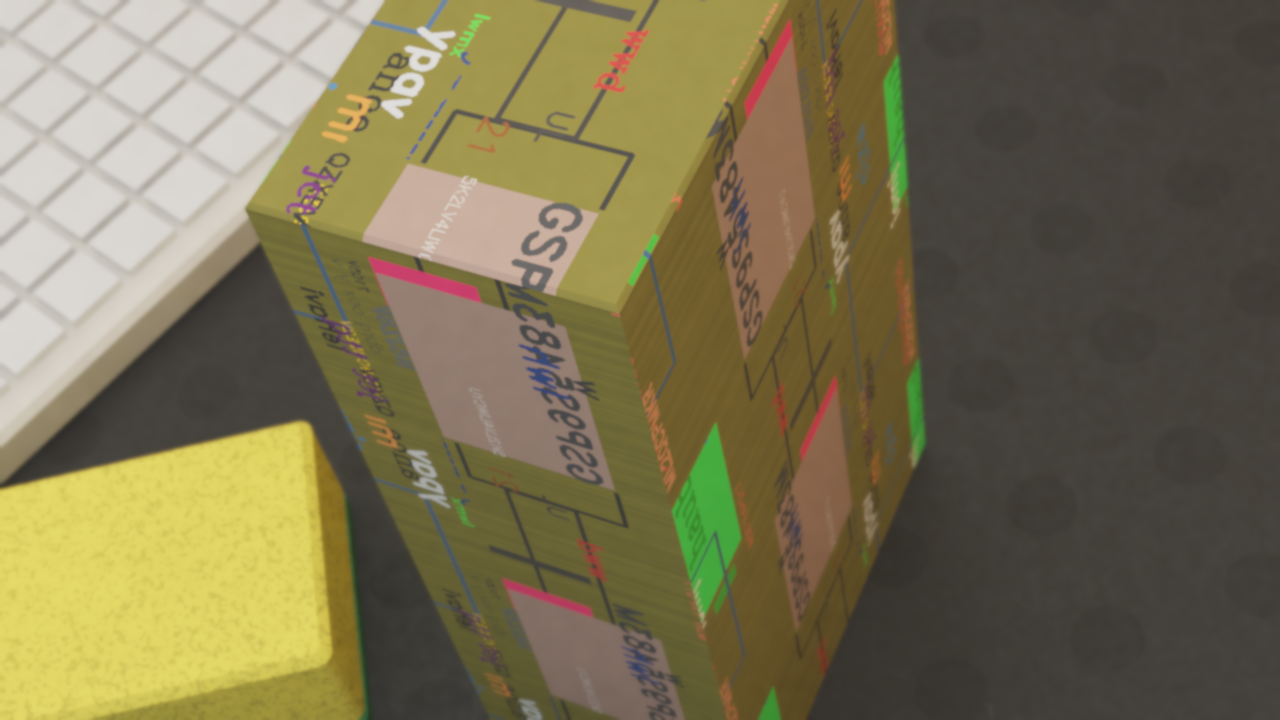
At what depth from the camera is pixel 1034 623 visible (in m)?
0.444

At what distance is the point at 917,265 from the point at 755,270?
183 mm

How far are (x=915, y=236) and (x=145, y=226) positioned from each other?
19.5 centimetres

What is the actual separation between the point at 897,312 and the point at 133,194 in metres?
0.222

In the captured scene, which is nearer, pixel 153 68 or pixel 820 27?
pixel 820 27

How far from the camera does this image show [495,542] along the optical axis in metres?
0.360

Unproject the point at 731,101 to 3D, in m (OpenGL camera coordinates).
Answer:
(0.013, 0.037, -0.297)

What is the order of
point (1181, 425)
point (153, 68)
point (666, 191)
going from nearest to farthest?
point (666, 191)
point (1181, 425)
point (153, 68)

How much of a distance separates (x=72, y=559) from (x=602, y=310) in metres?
0.210

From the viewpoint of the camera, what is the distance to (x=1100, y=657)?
437mm

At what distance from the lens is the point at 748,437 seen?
13.67 inches

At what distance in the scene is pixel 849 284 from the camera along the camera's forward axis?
37.9cm

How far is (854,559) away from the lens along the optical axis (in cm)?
44.0

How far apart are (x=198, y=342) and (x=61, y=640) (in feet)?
0.359

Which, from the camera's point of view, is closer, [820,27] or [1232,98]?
[820,27]

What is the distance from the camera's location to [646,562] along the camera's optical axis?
34.0cm

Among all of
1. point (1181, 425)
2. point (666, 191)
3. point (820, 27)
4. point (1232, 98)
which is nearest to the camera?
point (666, 191)

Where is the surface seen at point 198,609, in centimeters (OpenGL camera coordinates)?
(-9.3, -5.3, -43.4)

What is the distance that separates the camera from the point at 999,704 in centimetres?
43.4

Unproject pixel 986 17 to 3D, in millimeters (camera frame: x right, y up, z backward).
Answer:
(92, 91, -547)

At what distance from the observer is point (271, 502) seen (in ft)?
1.467

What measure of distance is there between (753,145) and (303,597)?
171 millimetres
